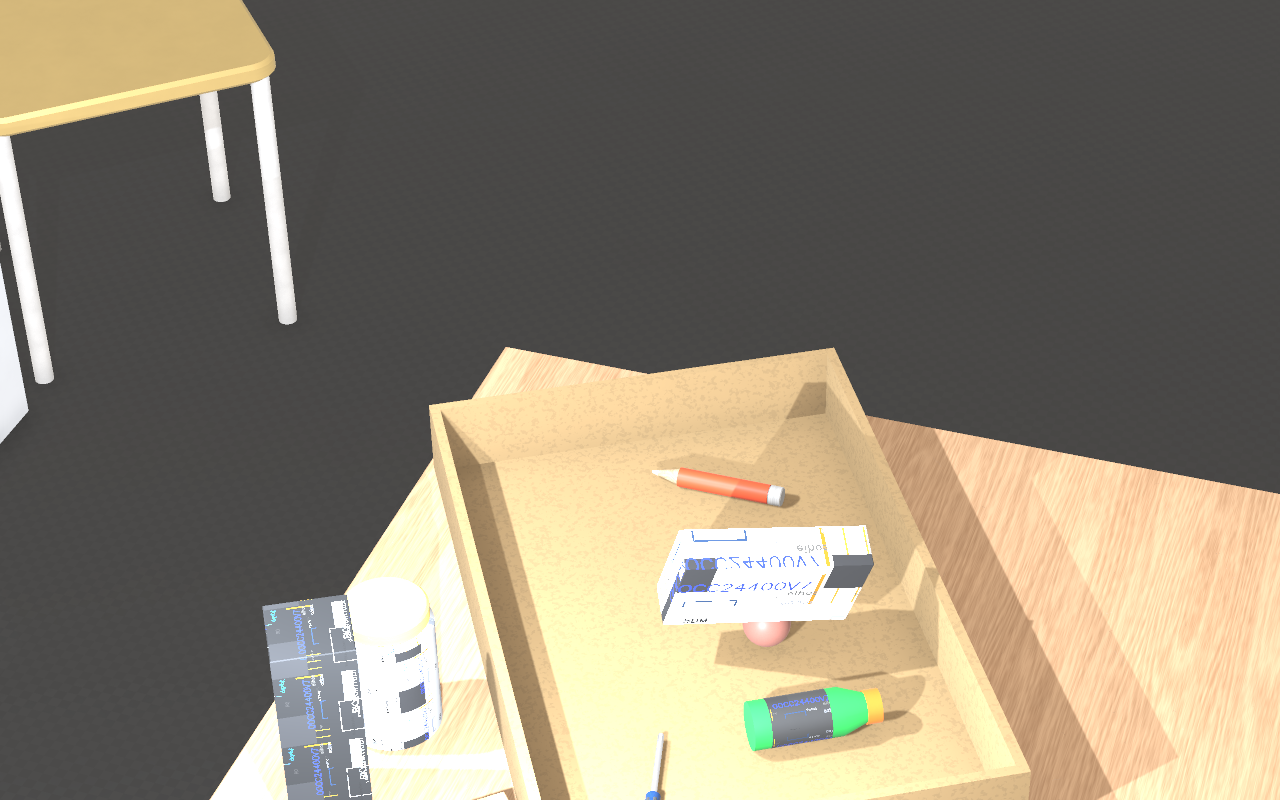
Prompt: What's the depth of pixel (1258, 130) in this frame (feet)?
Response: Roughly 15.1 feet.

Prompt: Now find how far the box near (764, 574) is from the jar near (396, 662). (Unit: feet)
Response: Roughly 1.1 feet.

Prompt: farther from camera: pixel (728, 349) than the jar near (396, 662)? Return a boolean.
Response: True

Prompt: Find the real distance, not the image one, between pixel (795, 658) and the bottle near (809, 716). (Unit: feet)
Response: Roughly 0.4 feet.

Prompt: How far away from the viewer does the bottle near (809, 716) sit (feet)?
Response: Roughly 7.6 feet.

